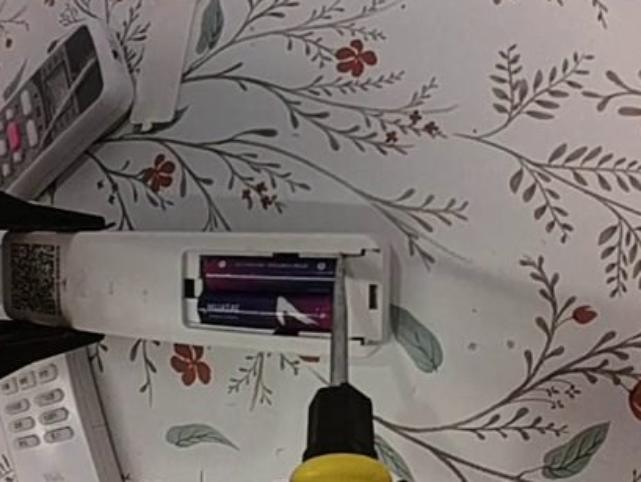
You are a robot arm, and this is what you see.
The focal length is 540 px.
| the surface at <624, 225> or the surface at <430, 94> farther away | surface at <430, 94> |
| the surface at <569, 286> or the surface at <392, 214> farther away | surface at <392, 214> |
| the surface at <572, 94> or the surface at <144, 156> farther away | surface at <144, 156> |
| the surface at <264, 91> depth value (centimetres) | 18.8 |
